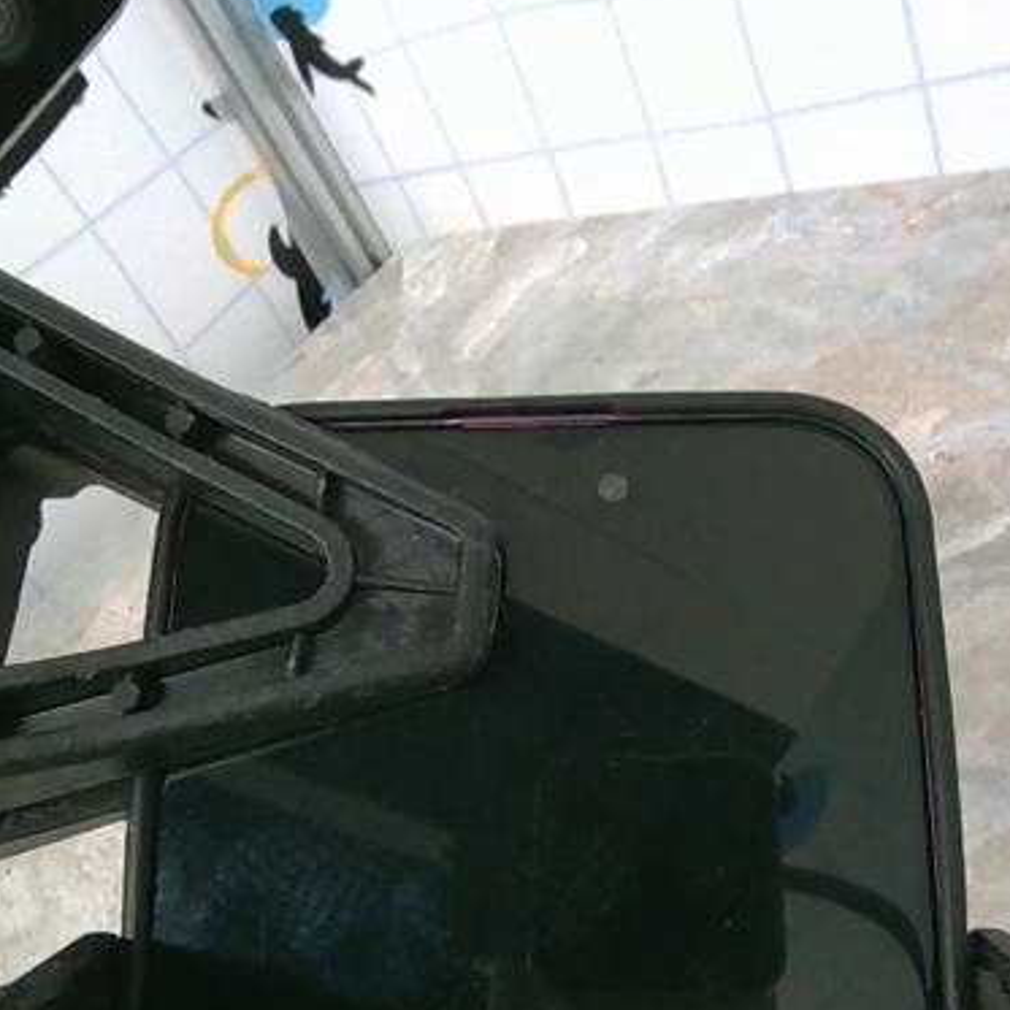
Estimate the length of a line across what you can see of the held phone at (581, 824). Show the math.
Physical size ≈ 7.3 cm
Endpoints: (142, 824), (957, 824)
Size in pixels = 957 - 142 = 815 px
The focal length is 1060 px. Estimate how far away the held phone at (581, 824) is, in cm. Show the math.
Distance = focal length · physical size / size in pixels = 1060 · 7.3 / 815 = 9.5 cm
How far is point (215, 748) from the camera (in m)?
0.096
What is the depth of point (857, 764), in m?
0.093
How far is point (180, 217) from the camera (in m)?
0.678
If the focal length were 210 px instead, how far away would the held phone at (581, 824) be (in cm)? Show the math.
Distance = focal length · physical size / size in pixels = 210 · 7.3 / 815 = 1.9 cm
